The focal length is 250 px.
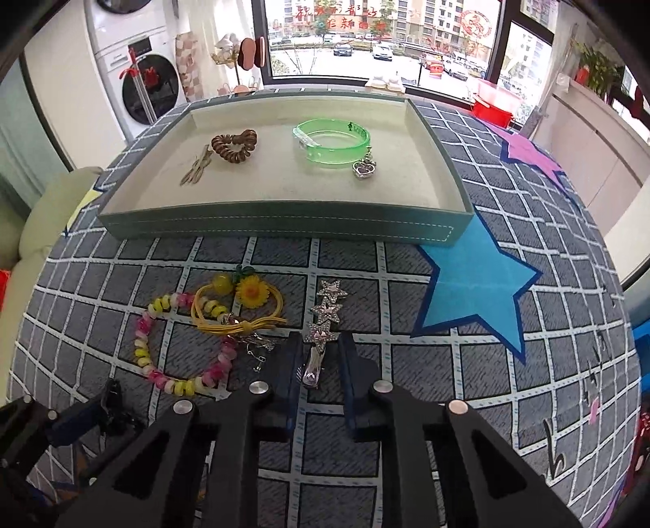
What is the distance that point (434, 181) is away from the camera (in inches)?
7.44

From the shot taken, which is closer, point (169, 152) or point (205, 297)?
point (205, 297)

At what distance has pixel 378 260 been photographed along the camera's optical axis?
155 mm

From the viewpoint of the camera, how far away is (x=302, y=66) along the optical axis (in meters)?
1.415

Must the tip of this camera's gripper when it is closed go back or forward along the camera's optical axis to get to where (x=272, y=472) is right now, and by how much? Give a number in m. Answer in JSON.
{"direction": "back", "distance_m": 0.035}

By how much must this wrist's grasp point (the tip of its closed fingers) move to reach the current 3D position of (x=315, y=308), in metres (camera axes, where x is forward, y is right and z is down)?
(0.008, -0.003, -0.020)

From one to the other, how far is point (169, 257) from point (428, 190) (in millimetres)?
214

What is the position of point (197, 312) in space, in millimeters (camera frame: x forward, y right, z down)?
(125, -66, 19)

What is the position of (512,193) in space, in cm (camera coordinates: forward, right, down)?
(19.7, 20.9, -9.0)

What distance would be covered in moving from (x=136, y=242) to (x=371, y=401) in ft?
0.689

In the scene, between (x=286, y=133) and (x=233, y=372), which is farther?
(x=286, y=133)

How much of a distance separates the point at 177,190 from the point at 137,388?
0.172 m

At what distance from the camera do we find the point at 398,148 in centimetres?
22.3

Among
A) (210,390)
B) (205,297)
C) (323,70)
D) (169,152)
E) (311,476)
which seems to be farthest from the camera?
(323,70)

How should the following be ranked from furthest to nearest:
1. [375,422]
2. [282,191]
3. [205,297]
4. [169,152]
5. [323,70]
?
[323,70]
[169,152]
[282,191]
[205,297]
[375,422]

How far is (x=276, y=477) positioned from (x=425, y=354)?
0.102 meters

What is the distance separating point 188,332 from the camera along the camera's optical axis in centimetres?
13.2

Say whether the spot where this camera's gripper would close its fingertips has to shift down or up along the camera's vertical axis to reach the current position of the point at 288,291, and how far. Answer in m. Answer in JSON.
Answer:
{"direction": "up", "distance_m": 0.028}

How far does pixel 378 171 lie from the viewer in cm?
19.9

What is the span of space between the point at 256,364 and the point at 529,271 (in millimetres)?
211

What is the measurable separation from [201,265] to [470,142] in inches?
13.23

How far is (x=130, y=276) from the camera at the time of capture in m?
0.153

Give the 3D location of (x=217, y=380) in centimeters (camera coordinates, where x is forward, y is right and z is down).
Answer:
(11.6, -5.3, 5.4)

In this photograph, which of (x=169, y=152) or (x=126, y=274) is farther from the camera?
(x=169, y=152)

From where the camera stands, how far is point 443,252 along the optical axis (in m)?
0.158

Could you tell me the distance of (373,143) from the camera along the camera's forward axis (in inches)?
8.91

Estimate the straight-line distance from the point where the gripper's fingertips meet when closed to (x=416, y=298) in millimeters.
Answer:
63
